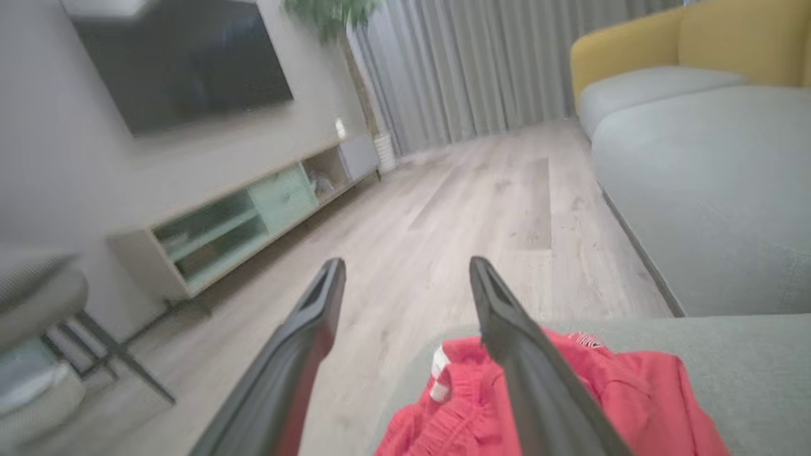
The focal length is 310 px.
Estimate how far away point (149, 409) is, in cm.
100.4
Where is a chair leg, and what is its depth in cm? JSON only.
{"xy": [116, 349], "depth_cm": 88.4}
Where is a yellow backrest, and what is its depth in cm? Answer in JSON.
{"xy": [742, 35], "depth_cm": 122.3}
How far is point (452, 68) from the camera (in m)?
3.203
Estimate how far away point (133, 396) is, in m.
1.092
